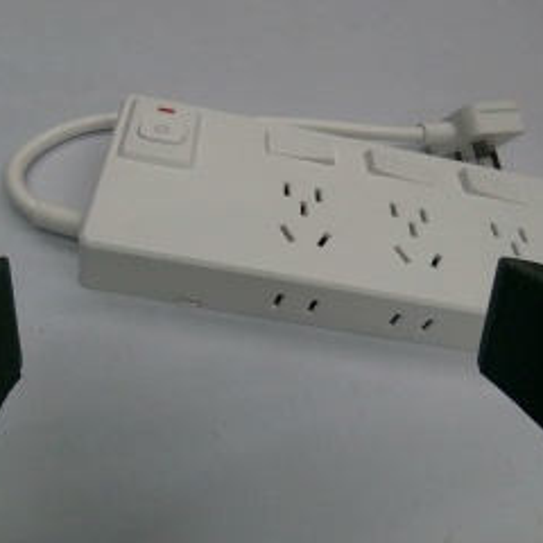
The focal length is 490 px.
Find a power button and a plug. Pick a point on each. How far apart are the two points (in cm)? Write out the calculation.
Power button: at (161, 130), depth ≈ 19.5 cm
Plug: at (464, 139), depth ≈ 23.9 cm
Difference in the image plane ≈ 14.3 cm
Depth difference = 23.9 - 19.5 = 4.4 cm
Straight-line distance = √(difference in the image plane² + depth difference²) = √(14.3² + 4.4²) = 15.0 cm
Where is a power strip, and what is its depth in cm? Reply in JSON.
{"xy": [268, 220], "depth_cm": 18.0}
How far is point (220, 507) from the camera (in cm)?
14.3
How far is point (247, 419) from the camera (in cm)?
16.1
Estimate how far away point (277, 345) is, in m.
0.179
